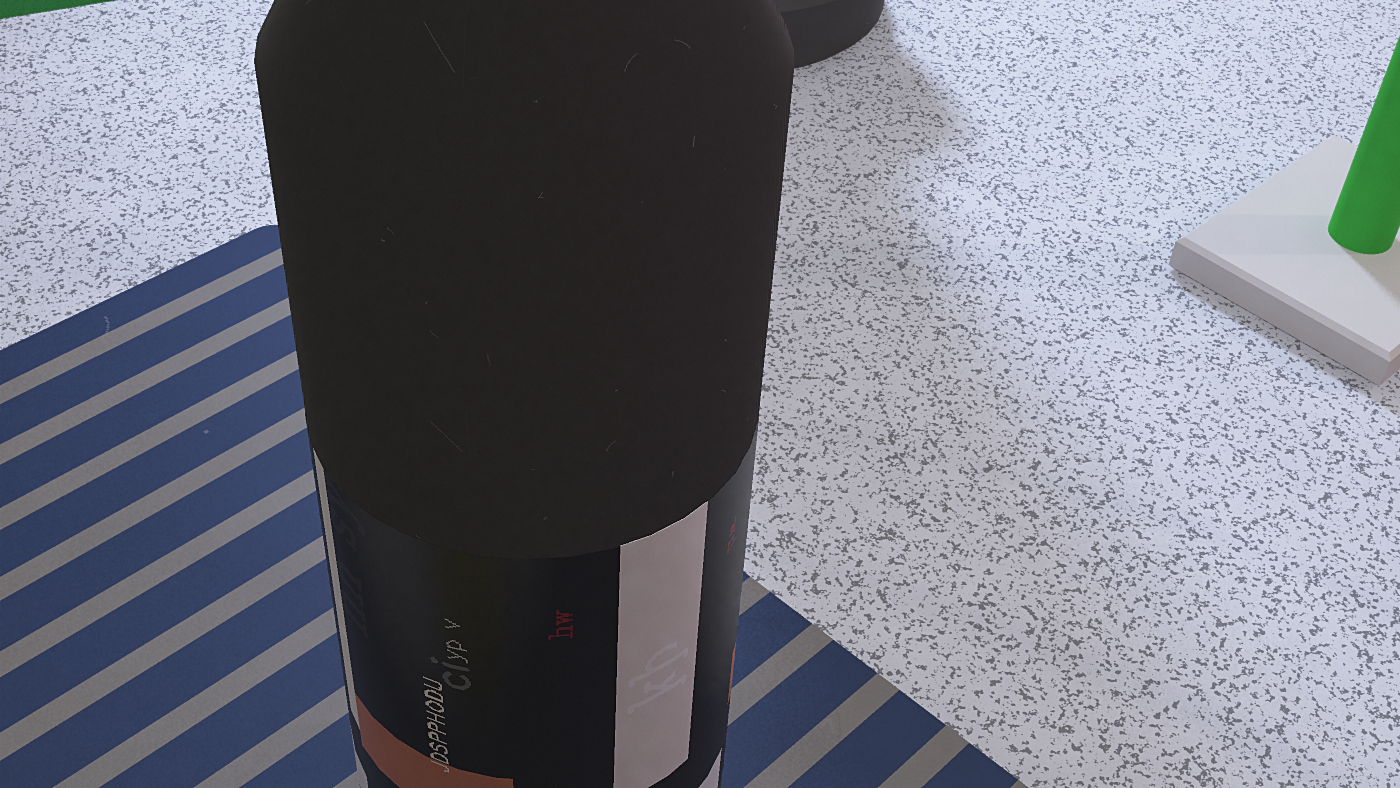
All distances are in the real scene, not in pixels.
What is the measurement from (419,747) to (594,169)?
0.150 metres

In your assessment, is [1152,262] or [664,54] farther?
[1152,262]

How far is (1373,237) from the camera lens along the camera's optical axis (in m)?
0.609

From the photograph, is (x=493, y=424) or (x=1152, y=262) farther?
(x=1152, y=262)

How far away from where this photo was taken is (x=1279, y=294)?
595 mm

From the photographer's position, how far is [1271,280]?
600 millimetres

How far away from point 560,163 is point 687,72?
0.078ft

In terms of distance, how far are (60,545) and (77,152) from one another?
0.678ft

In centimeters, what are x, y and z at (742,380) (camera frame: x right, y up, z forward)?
(0.8, 0.2, 30.0)

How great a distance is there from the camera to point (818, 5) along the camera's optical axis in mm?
695

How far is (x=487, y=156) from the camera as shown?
0.244 meters

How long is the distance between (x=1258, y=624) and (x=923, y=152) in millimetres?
252

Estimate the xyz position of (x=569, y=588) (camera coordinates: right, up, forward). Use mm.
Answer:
(-24, -35, 304)

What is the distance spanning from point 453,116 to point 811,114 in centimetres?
46.1

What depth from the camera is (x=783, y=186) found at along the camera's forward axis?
65.3 cm

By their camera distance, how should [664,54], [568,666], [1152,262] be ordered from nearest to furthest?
[664,54]
[568,666]
[1152,262]

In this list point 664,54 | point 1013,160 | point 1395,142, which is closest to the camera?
point 664,54

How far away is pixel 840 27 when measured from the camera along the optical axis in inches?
28.00

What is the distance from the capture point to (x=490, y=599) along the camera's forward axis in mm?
305

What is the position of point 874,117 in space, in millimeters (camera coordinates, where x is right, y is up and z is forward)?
(72, 113, 692)

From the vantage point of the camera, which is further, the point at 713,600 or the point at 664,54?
the point at 713,600

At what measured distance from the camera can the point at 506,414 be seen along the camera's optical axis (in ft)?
0.900

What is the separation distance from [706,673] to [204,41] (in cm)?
46.3
